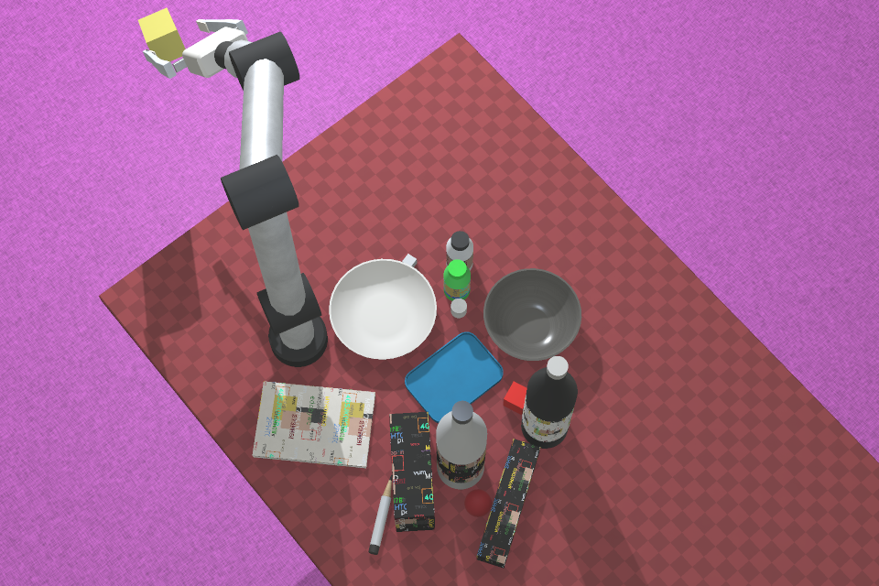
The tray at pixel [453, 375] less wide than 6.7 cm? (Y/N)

N

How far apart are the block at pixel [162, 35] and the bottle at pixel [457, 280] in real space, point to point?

My estimate is 60 cm.

